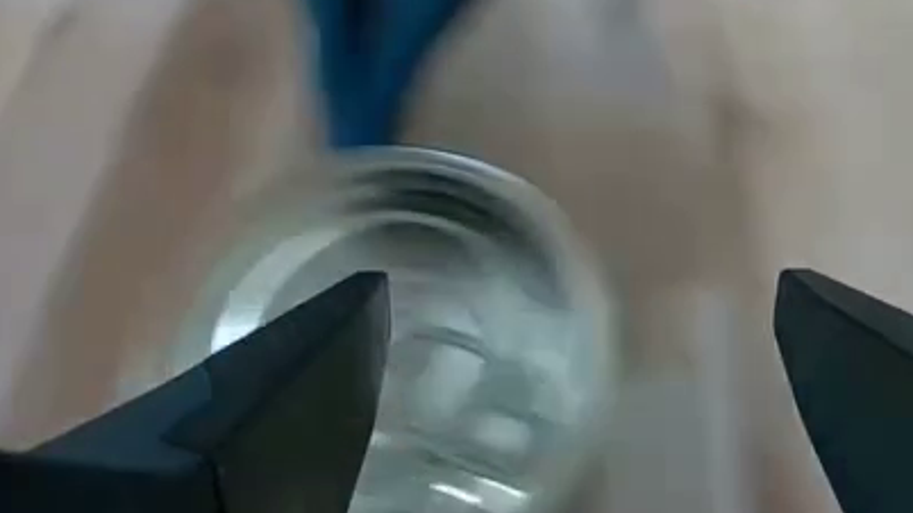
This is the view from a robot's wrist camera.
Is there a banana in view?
No, there isn't
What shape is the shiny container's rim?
The rim is round.
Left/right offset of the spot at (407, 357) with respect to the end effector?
Left 0.038m.
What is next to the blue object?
A round, shiny container
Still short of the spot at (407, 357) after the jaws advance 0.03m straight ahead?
Yes.
